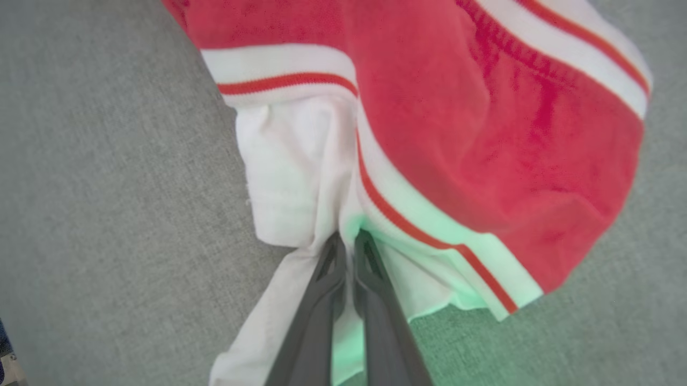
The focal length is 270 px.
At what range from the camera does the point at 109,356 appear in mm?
106

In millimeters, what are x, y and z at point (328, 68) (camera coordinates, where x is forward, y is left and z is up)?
(93, 5, 44)

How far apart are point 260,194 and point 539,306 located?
112mm

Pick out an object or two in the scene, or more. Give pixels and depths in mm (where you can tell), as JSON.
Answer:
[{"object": "garment", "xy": [455, 134]}, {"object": "cushion", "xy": [108, 214], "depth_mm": 104}, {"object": "white sleeve", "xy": [290, 171], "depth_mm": 95}]

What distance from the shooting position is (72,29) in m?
0.10

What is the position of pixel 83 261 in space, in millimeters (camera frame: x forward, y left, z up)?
(105, 107, -28)

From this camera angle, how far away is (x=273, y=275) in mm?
101

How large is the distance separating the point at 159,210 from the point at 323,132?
0.07 metres

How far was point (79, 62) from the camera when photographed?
104 millimetres

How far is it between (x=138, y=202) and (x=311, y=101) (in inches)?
3.09

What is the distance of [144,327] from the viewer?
10.4cm

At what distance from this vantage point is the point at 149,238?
4.05 inches

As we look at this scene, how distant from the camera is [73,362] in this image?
0.11 m

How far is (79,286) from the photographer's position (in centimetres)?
10.6
